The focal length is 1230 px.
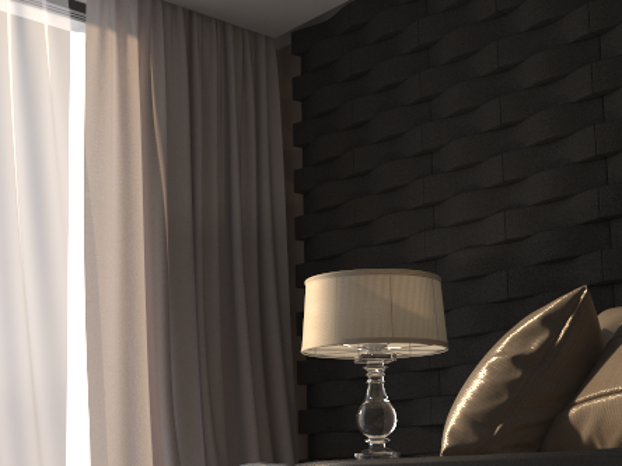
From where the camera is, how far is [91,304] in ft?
14.7

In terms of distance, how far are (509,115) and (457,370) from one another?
2.91 ft

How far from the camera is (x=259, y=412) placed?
15.9ft

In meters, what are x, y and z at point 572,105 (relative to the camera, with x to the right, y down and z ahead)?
(0.84, -0.41, 3.97)

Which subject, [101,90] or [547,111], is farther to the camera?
[101,90]

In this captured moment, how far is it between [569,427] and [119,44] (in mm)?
2851

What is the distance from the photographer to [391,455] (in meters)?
3.74

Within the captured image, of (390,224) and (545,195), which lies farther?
(390,224)

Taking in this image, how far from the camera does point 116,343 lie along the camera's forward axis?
14.8 feet

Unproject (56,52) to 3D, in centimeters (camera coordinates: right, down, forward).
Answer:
(-93, -66, 459)

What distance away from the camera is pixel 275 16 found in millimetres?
5110

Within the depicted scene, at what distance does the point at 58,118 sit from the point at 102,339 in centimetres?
83

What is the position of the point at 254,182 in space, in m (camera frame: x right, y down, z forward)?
(-0.23, -0.21, 5.11)

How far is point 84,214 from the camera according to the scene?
14.8 ft

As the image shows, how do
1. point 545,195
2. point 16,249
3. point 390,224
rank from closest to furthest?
point 545,195
point 16,249
point 390,224

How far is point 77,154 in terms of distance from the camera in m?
4.56

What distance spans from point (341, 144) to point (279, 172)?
15.7 inches

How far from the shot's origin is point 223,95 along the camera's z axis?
16.9 ft

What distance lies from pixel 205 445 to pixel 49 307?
0.80 metres

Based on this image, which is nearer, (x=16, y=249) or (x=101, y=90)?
(x=16, y=249)

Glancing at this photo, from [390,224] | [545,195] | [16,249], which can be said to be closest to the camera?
[545,195]

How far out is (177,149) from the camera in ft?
15.9

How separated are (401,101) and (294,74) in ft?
2.70
